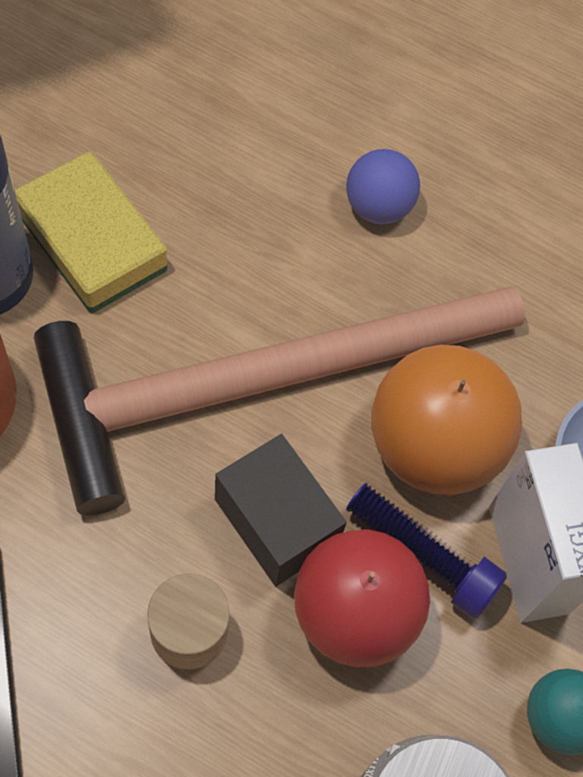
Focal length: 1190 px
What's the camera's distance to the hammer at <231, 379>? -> 67.2 cm
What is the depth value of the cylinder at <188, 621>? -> 59.8 cm
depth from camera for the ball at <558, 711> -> 58.9 cm
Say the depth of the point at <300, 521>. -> 62.1 cm
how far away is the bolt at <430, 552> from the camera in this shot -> 63.9 cm
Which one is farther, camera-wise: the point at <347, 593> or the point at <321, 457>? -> the point at <321, 457>
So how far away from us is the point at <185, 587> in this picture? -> 60.5 cm
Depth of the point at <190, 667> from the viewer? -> 62.0 cm
